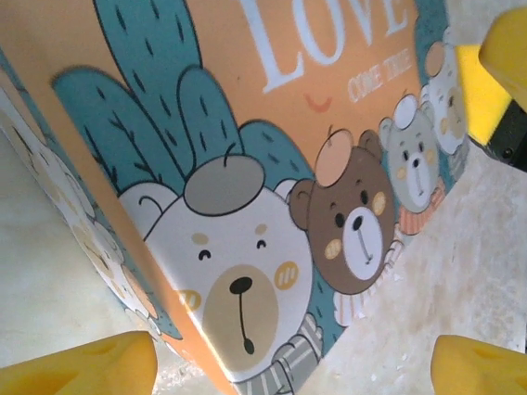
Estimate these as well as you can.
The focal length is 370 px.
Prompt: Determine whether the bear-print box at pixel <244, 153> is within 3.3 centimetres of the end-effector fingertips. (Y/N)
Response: N

